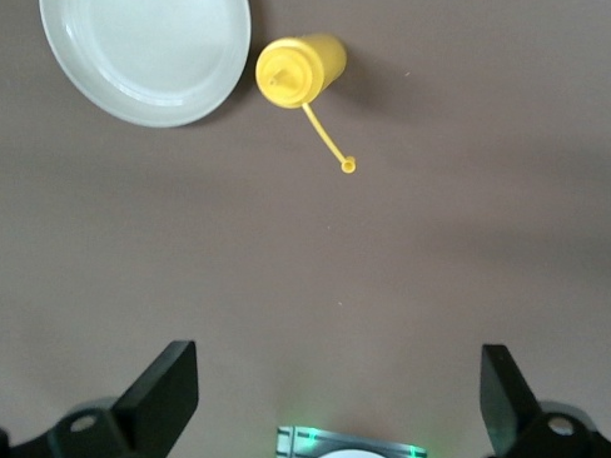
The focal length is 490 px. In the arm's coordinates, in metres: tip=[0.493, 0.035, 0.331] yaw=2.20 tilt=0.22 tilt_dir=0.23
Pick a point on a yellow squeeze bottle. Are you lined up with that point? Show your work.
Yellow squeeze bottle: pixel (298, 66)
Going straight down, the gripper lands at: (389, 130)
Gap right in the image ~ -0.052 m
Gap up in the image ~ 0.078 m
Image right, in the arm's axes = (cos(yaw), sin(yaw)) = (cos(2.20), sin(2.20)) = (-0.589, 0.808)
Image up, in the arm's axes = (-sin(yaw), cos(yaw)) = (-0.808, -0.589)
Move = gap right * image right + gap up * image up = -0.052 * (-0.589, 0.808) + 0.078 * (-0.808, -0.589) = (-0.032, -0.088) m
New position = tip + move = (0.493, 0.035) + (-0.032, -0.088) = (0.461, -0.053) m
Distance to move = sqrt((-0.032)**2 + (-0.088)**2) = 0.094 m
Lined up (within 0.02 m)? 0.094 >= 0.02, so no
